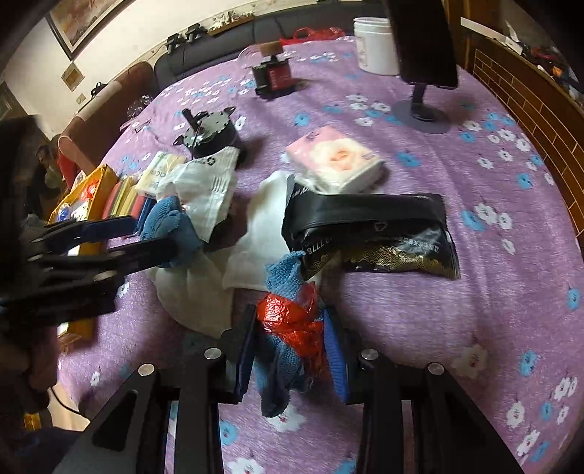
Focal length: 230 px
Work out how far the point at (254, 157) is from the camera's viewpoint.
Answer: 23.9 centimeters
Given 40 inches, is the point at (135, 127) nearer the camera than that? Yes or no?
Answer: yes
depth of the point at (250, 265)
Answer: 16.3 centimeters
